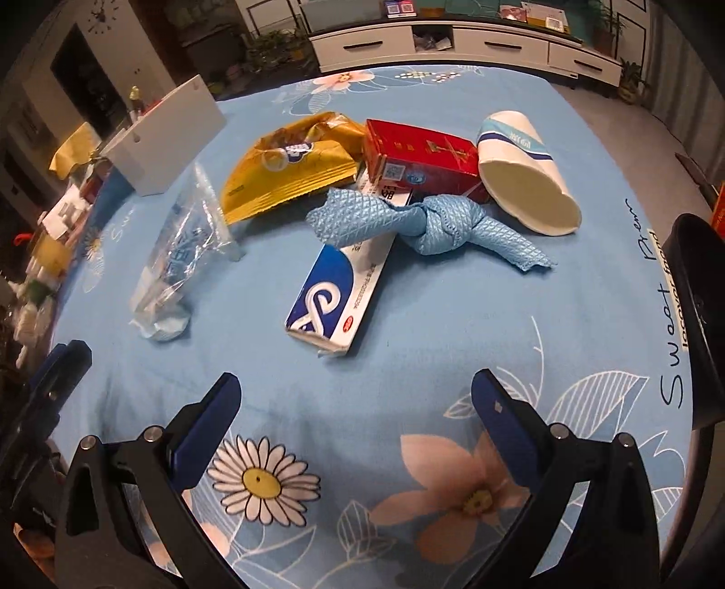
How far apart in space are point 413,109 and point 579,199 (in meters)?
0.208

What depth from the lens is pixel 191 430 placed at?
0.070 metres

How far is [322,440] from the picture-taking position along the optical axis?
136 millimetres

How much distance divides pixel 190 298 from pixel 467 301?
21.4cm

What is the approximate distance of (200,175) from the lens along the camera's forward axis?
202 millimetres

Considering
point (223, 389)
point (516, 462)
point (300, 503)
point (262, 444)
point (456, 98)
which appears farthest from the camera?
point (456, 98)

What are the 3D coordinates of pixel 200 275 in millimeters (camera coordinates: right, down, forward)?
(-139, -17, 216)

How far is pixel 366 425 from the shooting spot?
0.444 feet

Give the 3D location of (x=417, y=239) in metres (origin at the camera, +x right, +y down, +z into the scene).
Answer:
(0.034, -0.031, 0.156)

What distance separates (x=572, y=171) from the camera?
0.181 meters

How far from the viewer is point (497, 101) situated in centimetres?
25.4

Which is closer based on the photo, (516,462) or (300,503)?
(516,462)

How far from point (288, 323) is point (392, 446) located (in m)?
0.086

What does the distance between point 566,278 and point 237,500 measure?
0.249 meters

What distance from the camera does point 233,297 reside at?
19.5 cm

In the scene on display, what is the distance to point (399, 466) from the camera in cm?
12.1

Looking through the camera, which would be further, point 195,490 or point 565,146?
point 565,146

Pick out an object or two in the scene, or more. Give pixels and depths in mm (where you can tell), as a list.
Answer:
- knotted blue cloth [435, 222]: 148 mm
- yellow snack bag [295, 168]: 173 mm
- blue flowered tablecloth [408, 363]: 146 mm
- black trash bin [698, 317]
- crumpled clear plastic bag [181, 263]
- blue-white toothpaste box [335, 295]: 151 mm
